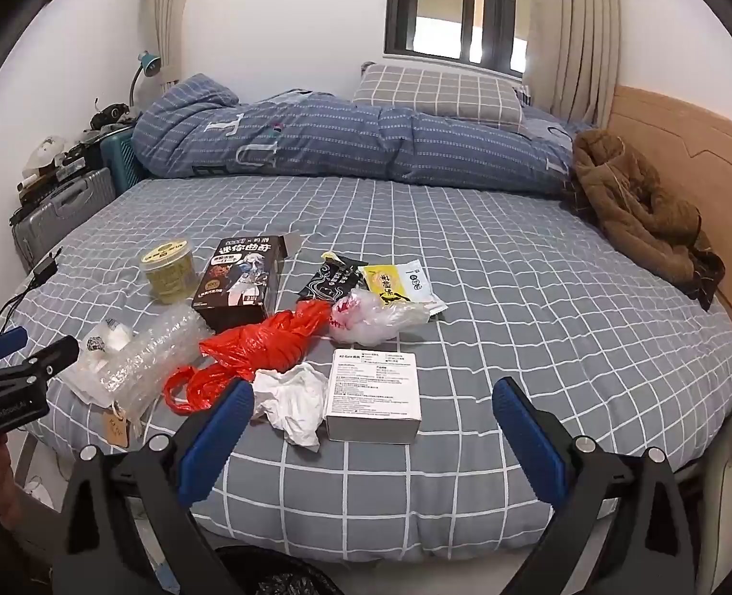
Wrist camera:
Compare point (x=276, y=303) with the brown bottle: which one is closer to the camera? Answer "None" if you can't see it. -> None
Let me check the distance from point (x=191, y=285) to point (x=384, y=505). -> approx. 14.1 inches
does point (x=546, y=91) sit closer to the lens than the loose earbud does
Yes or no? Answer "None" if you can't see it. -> None
How much further from the camera does point (x=314, y=141) appear to be than the white box seen at (x=374, y=395)? Answer "None" if you can't see it. -> approx. 21.3 inches
Point (x=576, y=403) and point (x=505, y=452): distance? -> approx. 4.4 inches
